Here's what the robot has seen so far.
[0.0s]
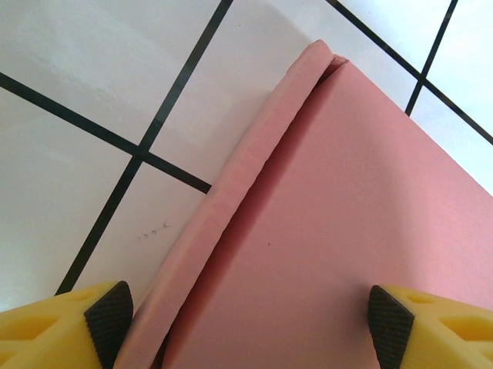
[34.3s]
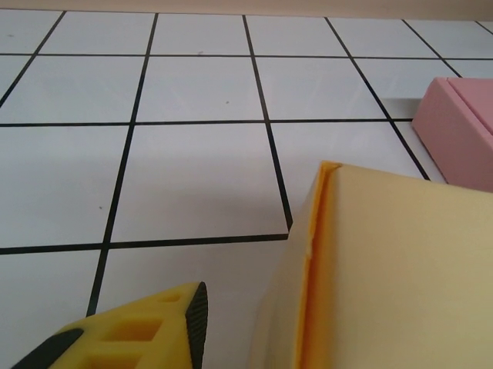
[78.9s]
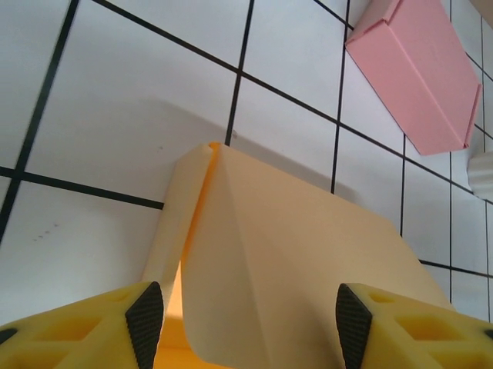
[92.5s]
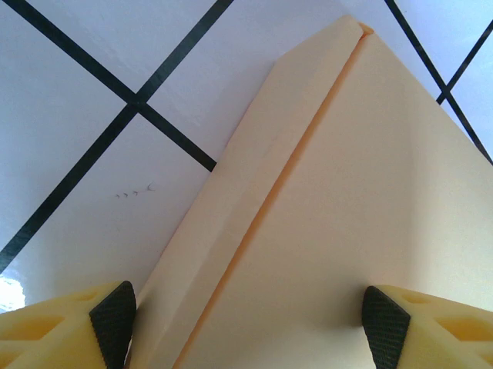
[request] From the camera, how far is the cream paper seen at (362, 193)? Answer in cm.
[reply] 9.2
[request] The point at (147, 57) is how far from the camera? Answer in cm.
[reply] 9.5
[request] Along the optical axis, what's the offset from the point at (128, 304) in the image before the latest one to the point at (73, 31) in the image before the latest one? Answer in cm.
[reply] 7.7
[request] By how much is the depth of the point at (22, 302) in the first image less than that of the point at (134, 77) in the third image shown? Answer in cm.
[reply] 7.0
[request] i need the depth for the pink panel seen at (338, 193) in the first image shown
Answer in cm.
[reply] 9.0
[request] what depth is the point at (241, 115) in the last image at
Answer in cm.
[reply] 10.9
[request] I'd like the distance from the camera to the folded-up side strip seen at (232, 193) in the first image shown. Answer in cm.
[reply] 8.2
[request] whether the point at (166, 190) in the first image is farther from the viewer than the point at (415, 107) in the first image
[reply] no
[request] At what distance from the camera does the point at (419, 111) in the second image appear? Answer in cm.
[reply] 22.5
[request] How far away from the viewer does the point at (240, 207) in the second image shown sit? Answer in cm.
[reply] 17.9
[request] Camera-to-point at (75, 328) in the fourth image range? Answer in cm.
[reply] 6.5
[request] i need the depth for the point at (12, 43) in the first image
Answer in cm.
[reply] 9.5
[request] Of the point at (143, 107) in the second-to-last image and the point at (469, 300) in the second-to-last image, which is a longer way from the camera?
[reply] point at (469, 300) in the second-to-last image
